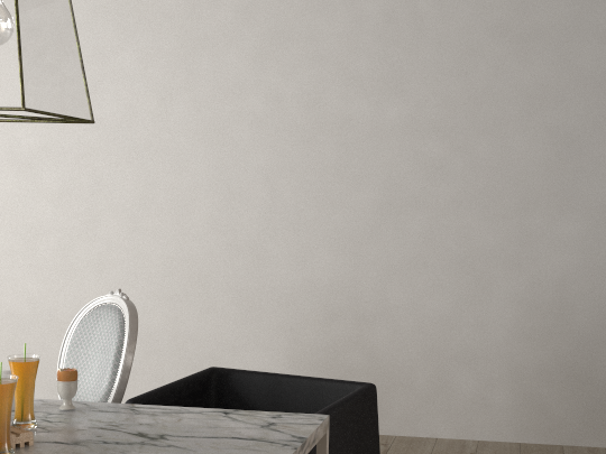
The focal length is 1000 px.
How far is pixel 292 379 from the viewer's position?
9.63 feet

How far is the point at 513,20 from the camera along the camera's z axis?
4.49m

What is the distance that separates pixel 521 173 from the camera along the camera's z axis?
177 inches

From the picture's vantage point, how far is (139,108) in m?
4.90

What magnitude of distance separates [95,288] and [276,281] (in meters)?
0.91

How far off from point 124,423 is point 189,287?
2530 millimetres

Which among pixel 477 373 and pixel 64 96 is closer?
pixel 64 96

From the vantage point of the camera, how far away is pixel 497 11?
14.8ft

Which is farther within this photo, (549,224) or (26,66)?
(549,224)

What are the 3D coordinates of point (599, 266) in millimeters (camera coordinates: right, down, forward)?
(1349, 176, 4429)

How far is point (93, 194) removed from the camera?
16.3 feet

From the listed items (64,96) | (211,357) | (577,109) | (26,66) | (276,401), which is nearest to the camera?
(26,66)

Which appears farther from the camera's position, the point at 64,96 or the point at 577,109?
the point at 577,109

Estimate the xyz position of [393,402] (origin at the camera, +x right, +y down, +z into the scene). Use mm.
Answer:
(426, 834, 4657)

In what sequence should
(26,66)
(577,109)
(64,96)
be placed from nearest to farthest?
1. (26,66)
2. (64,96)
3. (577,109)

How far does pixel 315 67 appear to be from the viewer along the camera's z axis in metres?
4.70

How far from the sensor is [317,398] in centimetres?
289

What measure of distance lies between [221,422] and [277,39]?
107 inches

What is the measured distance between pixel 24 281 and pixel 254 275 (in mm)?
1170

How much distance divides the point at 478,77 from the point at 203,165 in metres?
1.36

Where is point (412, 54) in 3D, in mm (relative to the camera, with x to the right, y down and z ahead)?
(504, -793, 4600)

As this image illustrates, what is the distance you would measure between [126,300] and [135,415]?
0.59 metres

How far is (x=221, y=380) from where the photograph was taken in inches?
120
